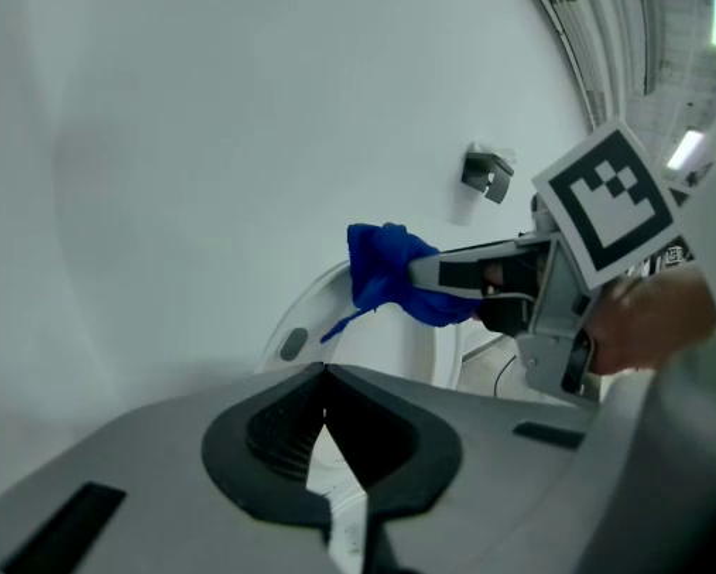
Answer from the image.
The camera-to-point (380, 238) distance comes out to 190 mm.
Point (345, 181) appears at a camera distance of 447 mm.
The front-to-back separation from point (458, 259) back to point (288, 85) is 136 mm.
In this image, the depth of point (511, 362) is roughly 1117 mm.
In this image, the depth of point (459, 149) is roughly 579 mm.
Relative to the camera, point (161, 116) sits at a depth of 201 mm.
